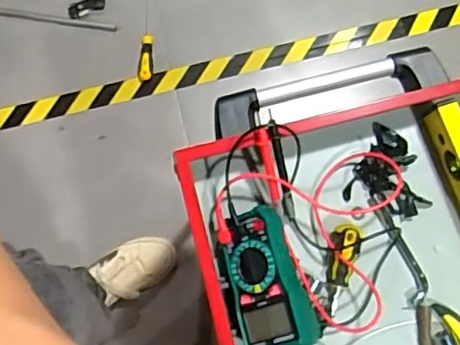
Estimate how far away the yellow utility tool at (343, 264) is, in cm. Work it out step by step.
Opposite edges: (341, 223), (333, 316)
Physical span across the line of sight ≈ 9.5 cm
Apparent span = sqrt((341 - 333)^2 + (316 - 223)^2) = 93 px
Focal length ≈ 590 px
Distance = focal length * physical span / apparent span = 590 * 9.5 / 93 = 60.3 cm
